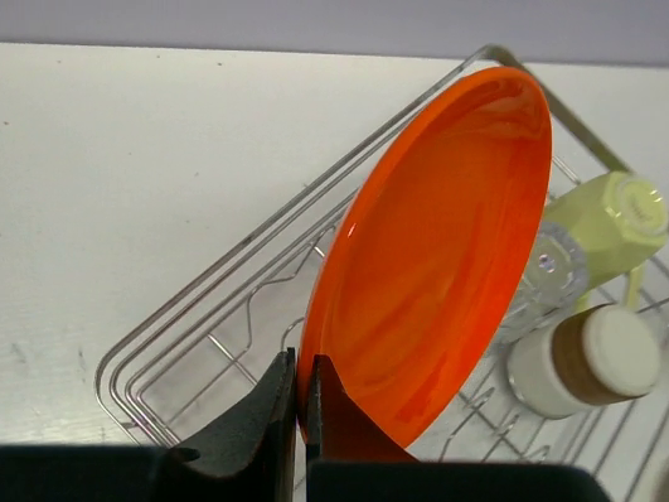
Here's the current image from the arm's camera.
Query: In this image, is the cup at pixel (597, 358) narrower than 4 inches?
Result: yes
Query: distance from camera to the orange plate, in inches?
Result: about 7.7 inches
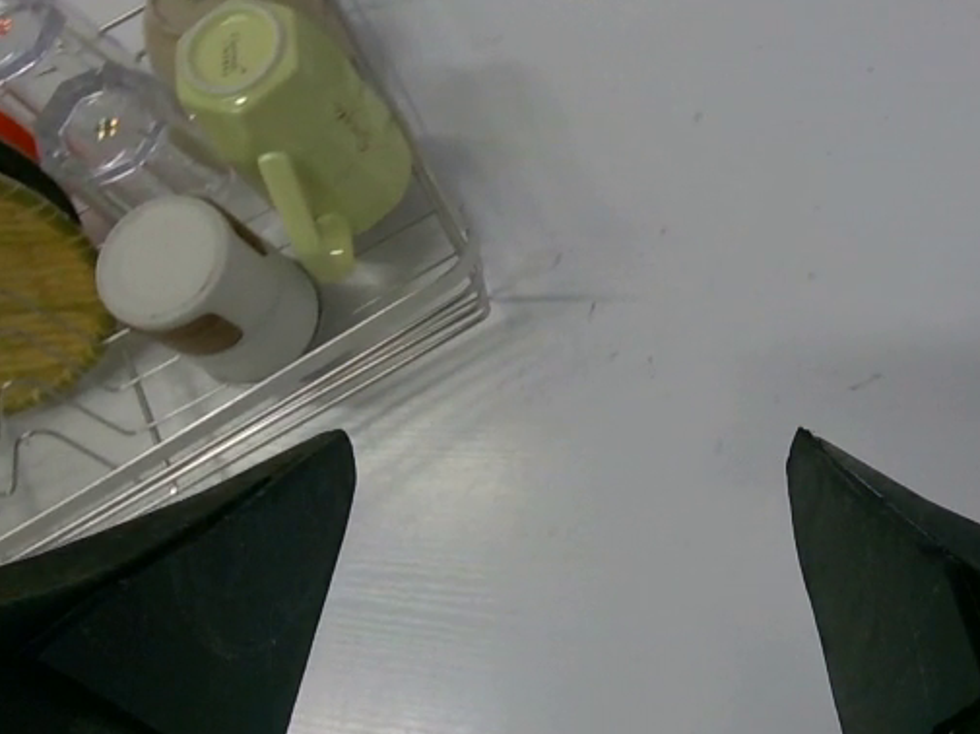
Query: In this image, is the pale-green mug narrower than 6 inches?
Result: yes
Query: distance from camera to the yellow plate, in inches?
Result: about 16.1 inches
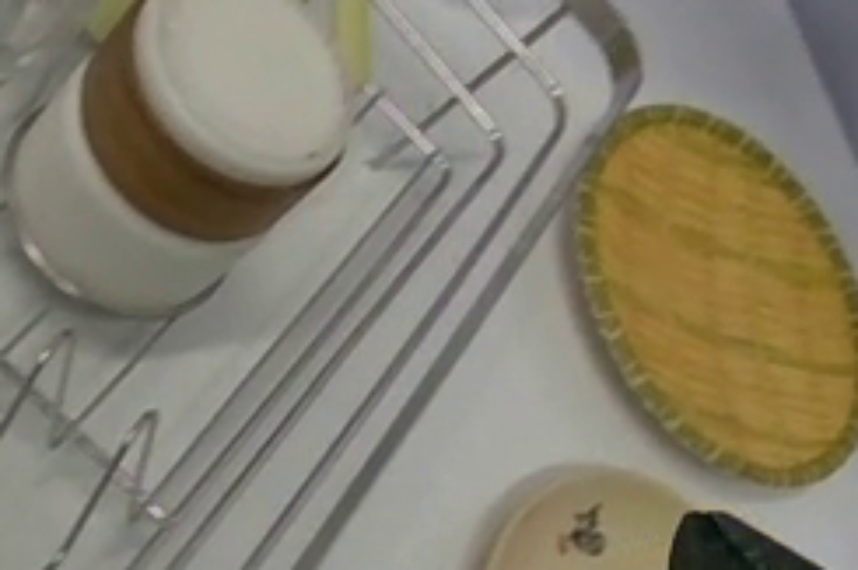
Query: distance from camera to the cup at pixel (201, 120), in inches?
Result: about 13.8 inches
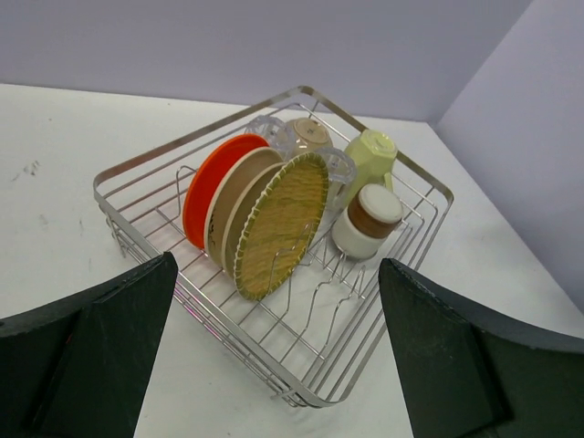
Query: distance from camera to the dish rack, in inches?
Result: about 17.0 inches
